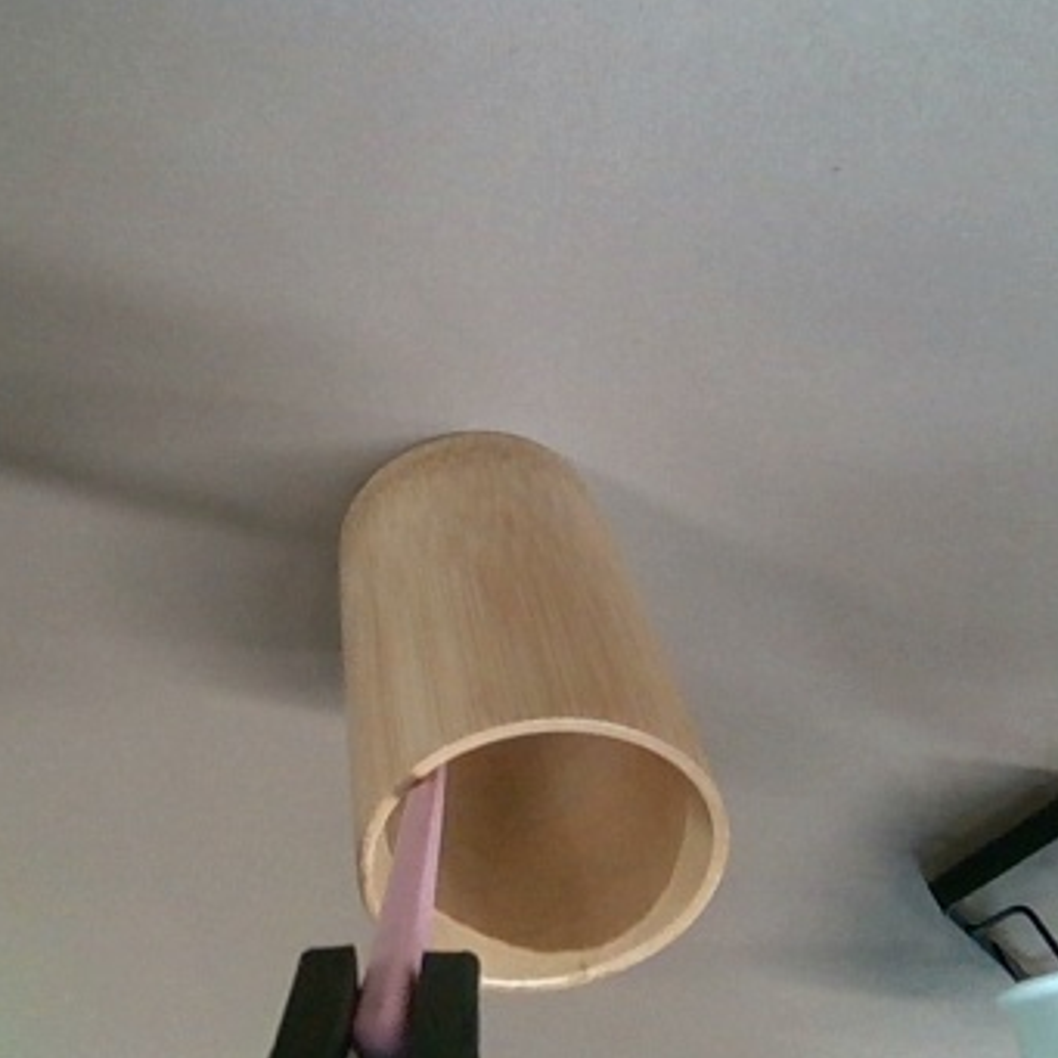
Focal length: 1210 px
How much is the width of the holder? 7.2 cm
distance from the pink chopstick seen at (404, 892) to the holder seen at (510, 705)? 6.0 cm
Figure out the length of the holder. 14.2 cm
